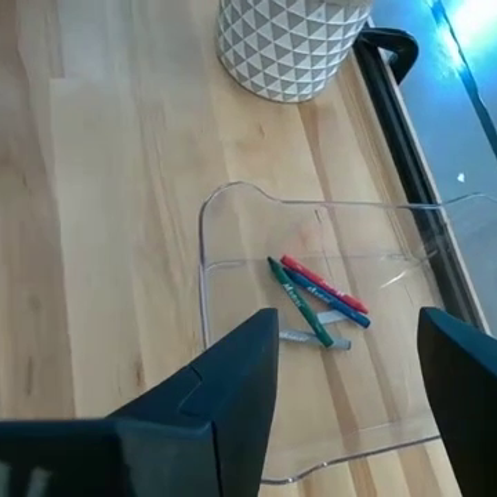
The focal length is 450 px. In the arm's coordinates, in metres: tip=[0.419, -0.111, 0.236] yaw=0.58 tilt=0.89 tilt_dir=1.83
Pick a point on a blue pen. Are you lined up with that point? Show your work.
Blue pen: pixel (296, 276)
Spot straight below the gripper: (200, 425)
Error right in the image ≈ 0.067 m
Error up in the image ≈ 0.121 m
Image right, in the arm's axes = (cos(yaw), sin(yaw)) = (cos(0.58), sin(0.58)) = (0.836, 0.548)
Image up, in the arm's axes = (-sin(yaw), cos(yaw)) = (-0.548, 0.836)
Move = error right * image right + error up * image up = 0.067 * (0.836, 0.548) + 0.121 * (-0.548, 0.836) = (-0.010, 0.138) m
New position = tip + move = (0.419, -0.111) + (-0.010, 0.138) = (0.409, 0.027) m
Distance to move = sqrt((-0.010)^2 + 0.138^2) = 0.138 m
Lined up (within 0.02 m)? 0.138 >= 0.02, so no
